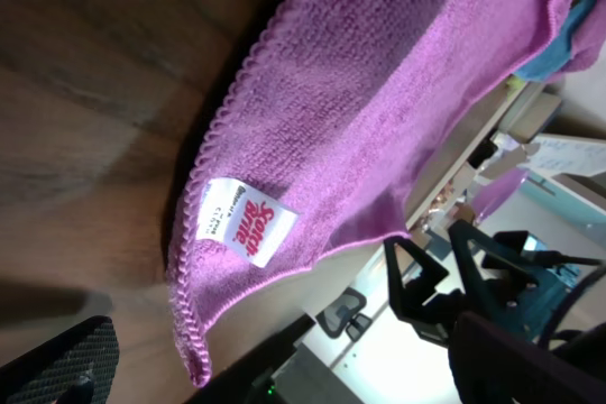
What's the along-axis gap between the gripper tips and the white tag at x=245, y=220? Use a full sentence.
In the gripper's forward direction, the gap from the tips to the white tag at x=245, y=220 measures 2.0 centimetres.
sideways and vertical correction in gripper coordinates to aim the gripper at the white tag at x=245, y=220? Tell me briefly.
The gripper should go 0.8 centimetres left and 2.2 centimetres up.
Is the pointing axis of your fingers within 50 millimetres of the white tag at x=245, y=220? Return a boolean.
true
